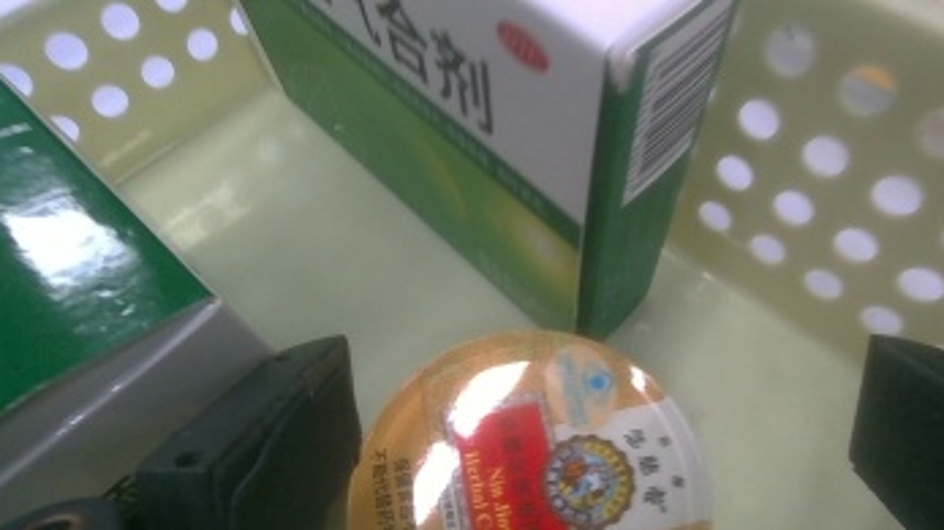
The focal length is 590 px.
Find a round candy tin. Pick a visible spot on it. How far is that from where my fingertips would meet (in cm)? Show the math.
Where the fingertips would meet: at (598, 359), depth ≈ 11.2 cm
Round candy tin: at (529, 515), depth ≈ 11.1 cm
Forward = object depth − fingertip depth = 11.1 − 11.2 = -0.1 cm
Right of the fingertips ≈ -1.3 cm
Down from the fingertips ≈ 2.9 cm
Total distance = √(forward² + right² + down²) = √((-0.1)² + (-1.3)² + 2.9²) = 3.2 cm
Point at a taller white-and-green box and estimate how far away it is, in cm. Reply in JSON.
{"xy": [512, 107], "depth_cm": 9.3}
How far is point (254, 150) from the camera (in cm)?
18.2
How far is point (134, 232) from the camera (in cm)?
7.6
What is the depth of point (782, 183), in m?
0.125
